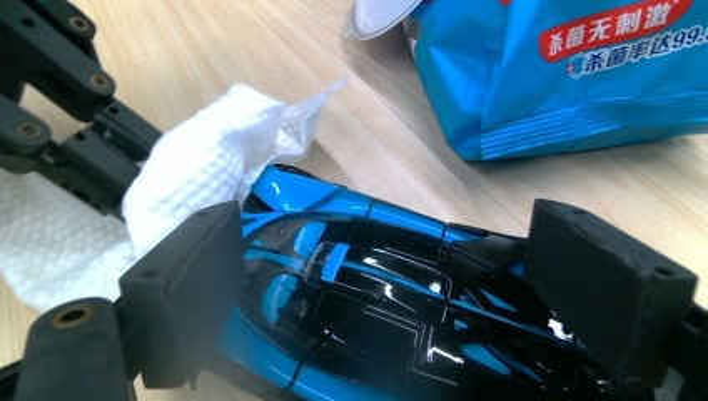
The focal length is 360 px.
Q1. Distance from camera: which is greater, the wipe near <207, 176> or the pack near <570, 76>? Reply in plain English.
A1. It's the pack.

Q2. Checking: how far is pixel <126, 71> from my camera right now? Reply in plain English.
A2. That's 0.203 m.

Q3. what depth is pixel <606, 134> at
Reply in plain English.
A3. Somewhere near 0.138 m.

Q4. What's the camera depth reading for pixel <523, 194>? Reply in plain English.
A4. I'd say 0.147 m.

Q5. ok so pixel <111, 244> and pixel <319, 358>, which one is further away from the camera in this shot
Reply in plain English.
A5. Pixel <111, 244> is the farther one.

